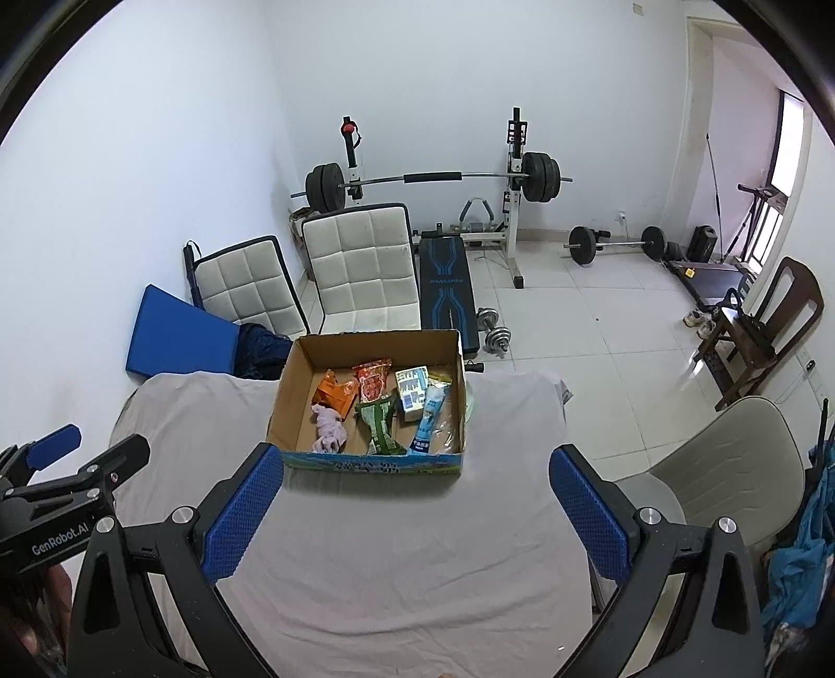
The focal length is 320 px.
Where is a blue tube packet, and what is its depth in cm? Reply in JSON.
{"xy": [431, 418], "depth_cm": 59.6}
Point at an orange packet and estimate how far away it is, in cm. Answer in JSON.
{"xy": [337, 391], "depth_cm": 67.5}
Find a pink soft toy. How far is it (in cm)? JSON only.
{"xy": [329, 431], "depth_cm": 61.4}
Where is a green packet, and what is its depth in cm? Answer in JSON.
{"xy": [379, 423], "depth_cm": 60.9}
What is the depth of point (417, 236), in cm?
226.2
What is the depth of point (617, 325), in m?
1.78
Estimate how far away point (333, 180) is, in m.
1.74
